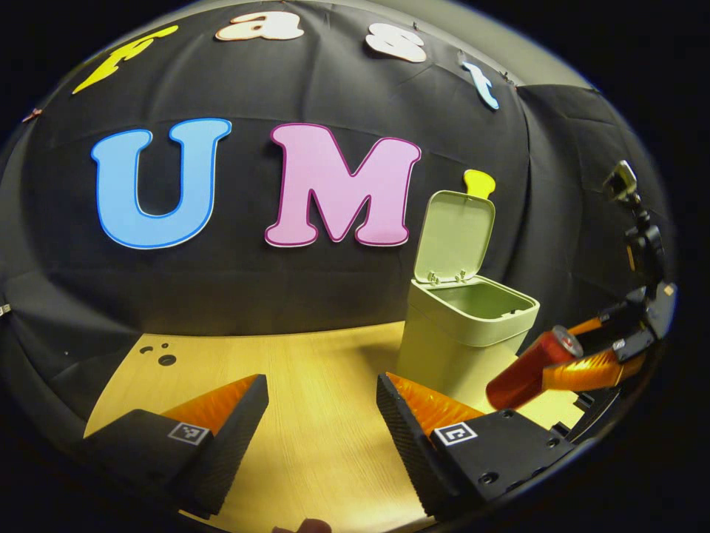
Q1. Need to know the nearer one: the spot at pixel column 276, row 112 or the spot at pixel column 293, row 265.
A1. Looking at the spot at pixel column 276, row 112 and the spot at pixel column 293, row 265, what sits nearer the lens is the spot at pixel column 276, row 112.

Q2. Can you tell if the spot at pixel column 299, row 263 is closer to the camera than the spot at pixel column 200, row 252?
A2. No.

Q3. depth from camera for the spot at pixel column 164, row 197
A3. The camera depth at the spot at pixel column 164, row 197 is 33.8 centimetres.

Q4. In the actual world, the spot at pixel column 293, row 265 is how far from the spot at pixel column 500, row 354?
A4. In the real scene, the spot at pixel column 293, row 265 and the spot at pixel column 500, row 354 are separated by 47.0 centimetres, point to point.

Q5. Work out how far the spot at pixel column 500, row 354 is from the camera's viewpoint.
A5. From where the picture was taken, the spot at pixel column 500, row 354 is about 31.7 centimetres away.

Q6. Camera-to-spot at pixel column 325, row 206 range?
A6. The camera sees the spot at pixel column 325, row 206 at a depth of 49.1 centimetres.

